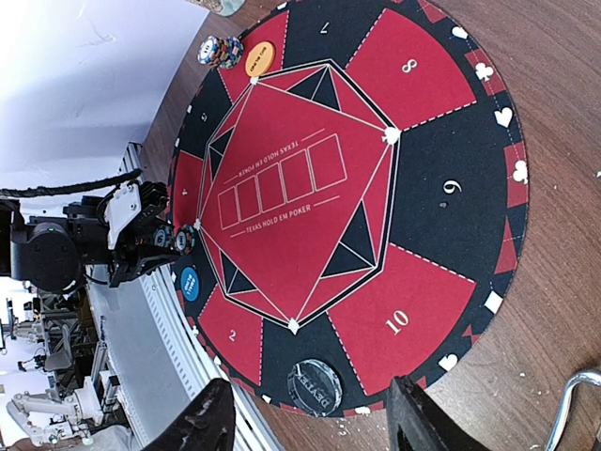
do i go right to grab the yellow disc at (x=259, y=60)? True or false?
false
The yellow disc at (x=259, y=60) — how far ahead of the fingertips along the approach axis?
341 millimeters
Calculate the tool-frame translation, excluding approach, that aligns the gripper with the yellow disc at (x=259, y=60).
left: 57 millimeters and up: 129 millimeters
